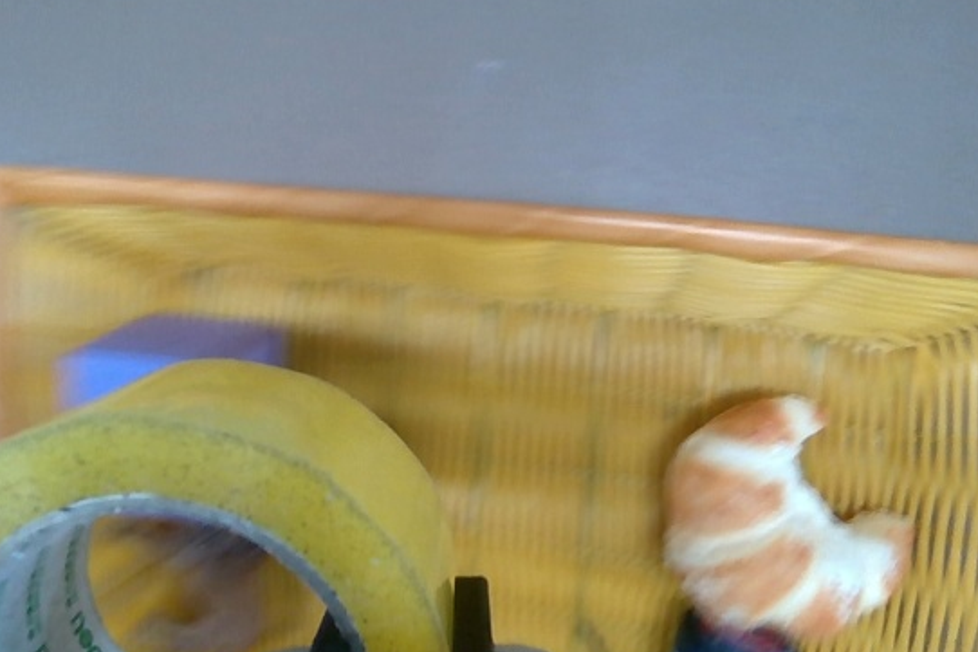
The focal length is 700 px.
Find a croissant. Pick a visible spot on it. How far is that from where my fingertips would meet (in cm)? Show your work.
Where the fingertips would meet: at (412, 613), depth: about 16.4 cm
Croissant: at (771, 519), depth: about 25.4 cm
Ahead = object depth - fingertip depth = 25.4 - 16.4 = 9.0 cm
Right of the fingertips: about 12.5 cm
Down from the fingertips: about -0.1 cm
Total distance = sqrt(ahead^2 + right^2 + down^2) = sqrt(9.0^2 + 12.5^2 + (-0.1)^2) = 15.4 cm
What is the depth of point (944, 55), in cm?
26.0
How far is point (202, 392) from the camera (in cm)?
12.3
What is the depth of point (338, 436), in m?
0.126
